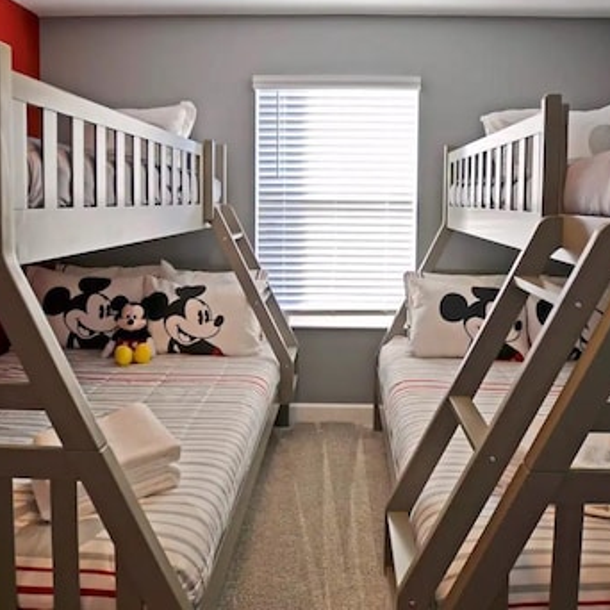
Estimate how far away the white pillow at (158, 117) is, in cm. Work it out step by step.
Edges: (118, 108), (189, 137)
Real size ≈ 36.9 cm
Apparent size = √((189 − 118)² + (137 − 108)²) = 77 px
Focal length ≈ 740 px
Depth = focal length × real size ÷ apparent size = 740 × 36.9 ÷ 77 = 354.6 cm
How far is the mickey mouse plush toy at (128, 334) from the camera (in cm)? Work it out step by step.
Edges: (128, 301), (128, 366)
Real size ≈ 30.1 cm
Apparent size = 366 − 301 = 65 px
Depth = focal length × real size ÷ apparent size = 740 × 30.1 ÷ 65 = 342.7 cm
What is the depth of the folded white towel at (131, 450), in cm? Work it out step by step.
Edges: (31, 486), (179, 441)
Real size ≈ 39.4 cm
Apparent size = √((179 − 31)² + (486 − 441)²) = 155 px
Depth = focal length × real size ÷ apparent size = 740 × 39.4 ÷ 155 = 188.1 cm
